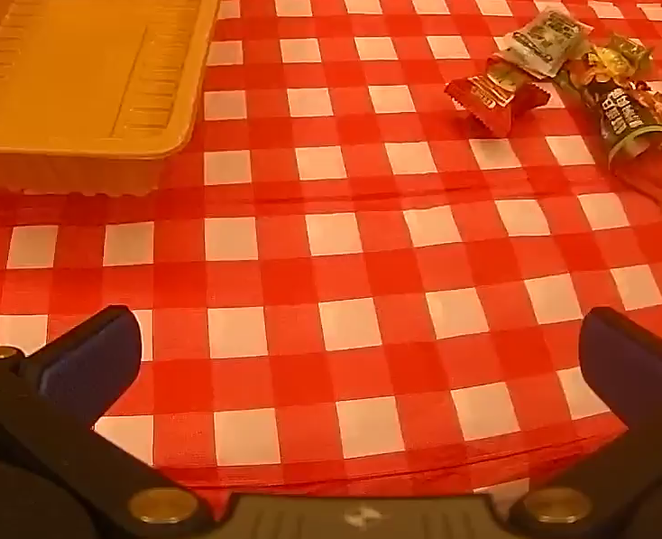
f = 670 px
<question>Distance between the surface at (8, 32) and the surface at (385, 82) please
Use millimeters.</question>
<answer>As the crow flies, the surface at (8, 32) to the surface at (385, 82) is 290 millimeters.</answer>
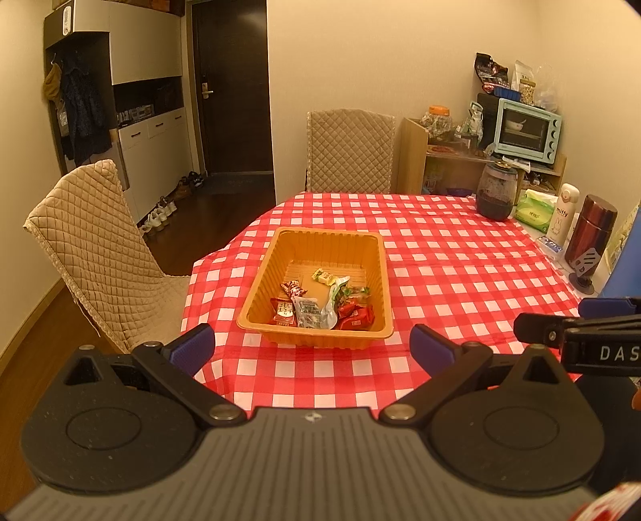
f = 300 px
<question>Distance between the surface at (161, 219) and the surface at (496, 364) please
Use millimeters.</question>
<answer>As the crow flies, the surface at (161, 219) to the surface at (496, 364) is 2631 millimeters.</answer>
